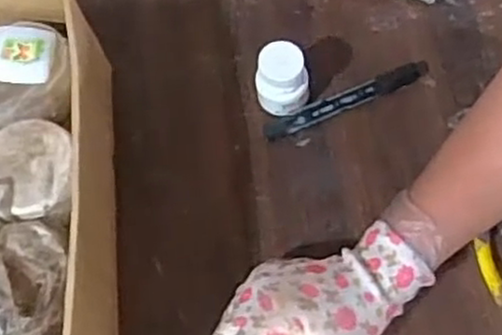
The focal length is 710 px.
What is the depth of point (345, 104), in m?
0.543
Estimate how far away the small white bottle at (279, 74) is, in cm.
54.2
